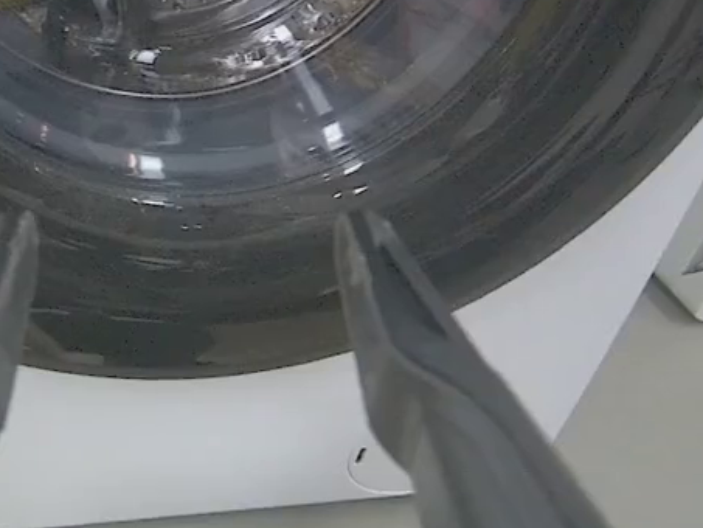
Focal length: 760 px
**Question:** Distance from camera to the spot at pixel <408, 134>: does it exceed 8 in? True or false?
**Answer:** true

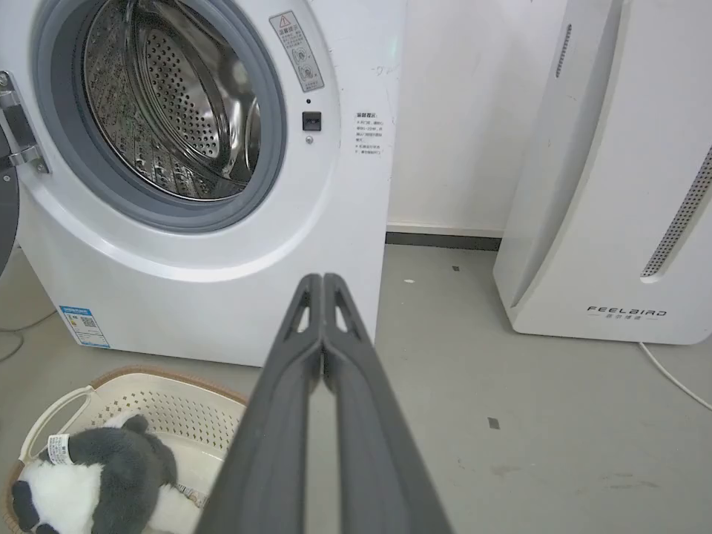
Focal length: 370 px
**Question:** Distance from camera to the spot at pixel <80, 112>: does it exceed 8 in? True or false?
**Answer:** true

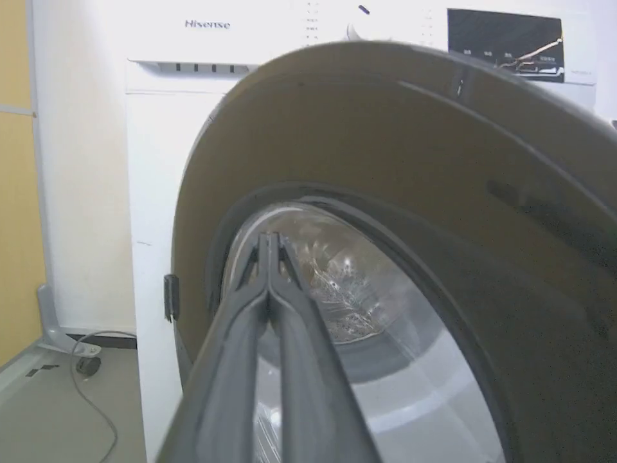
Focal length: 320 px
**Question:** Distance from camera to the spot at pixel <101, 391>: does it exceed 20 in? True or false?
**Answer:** true

